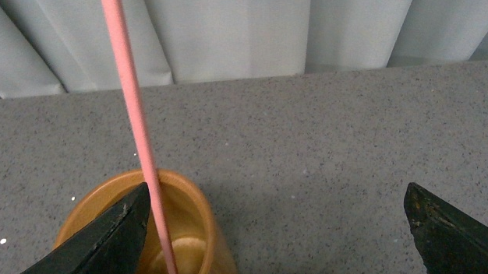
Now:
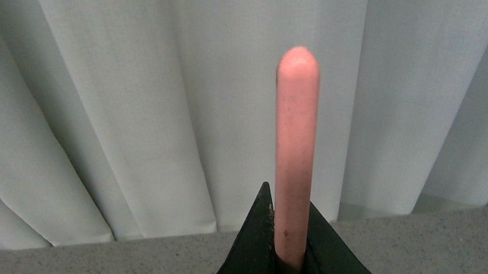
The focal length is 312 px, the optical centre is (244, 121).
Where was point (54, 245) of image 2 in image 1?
[3, 97]
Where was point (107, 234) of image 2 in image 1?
[56, 85]
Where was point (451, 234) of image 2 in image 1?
[423, 86]
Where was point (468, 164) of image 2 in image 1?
[455, 10]
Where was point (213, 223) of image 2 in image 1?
[167, 73]
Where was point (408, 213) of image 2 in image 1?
[381, 67]
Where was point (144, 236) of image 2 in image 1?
[95, 87]
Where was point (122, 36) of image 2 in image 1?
out of view
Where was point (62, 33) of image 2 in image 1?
out of view
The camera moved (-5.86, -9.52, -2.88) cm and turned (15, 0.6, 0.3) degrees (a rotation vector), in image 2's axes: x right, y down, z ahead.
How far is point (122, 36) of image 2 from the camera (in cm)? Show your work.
Same point in image 1: out of view, so can't triangulate
Depth by eye ≈ 22.6 cm
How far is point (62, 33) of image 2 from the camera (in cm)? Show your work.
Same point in image 1: out of view, so can't triangulate
Depth by eye ≈ 21.4 cm
